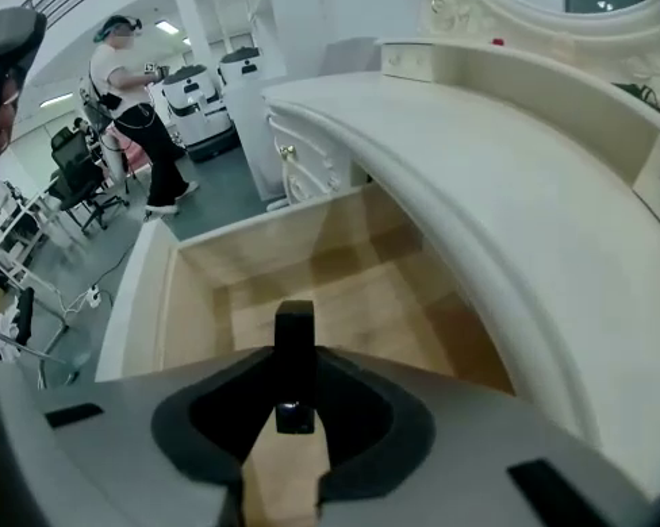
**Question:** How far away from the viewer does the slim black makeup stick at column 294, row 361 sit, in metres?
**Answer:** Close to 0.105 metres.

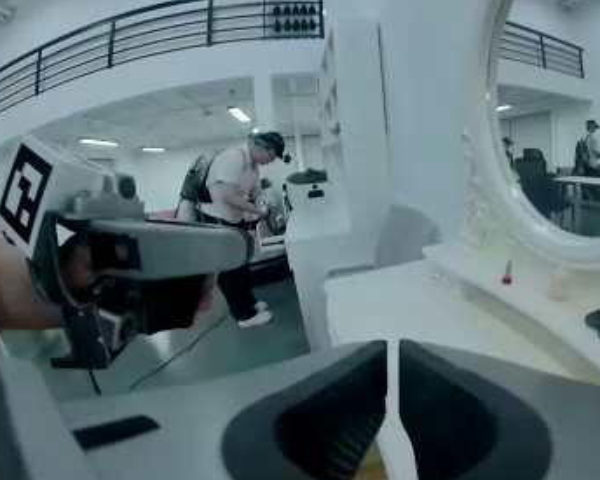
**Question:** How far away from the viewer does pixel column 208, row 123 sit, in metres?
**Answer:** Close to 5.208 metres.

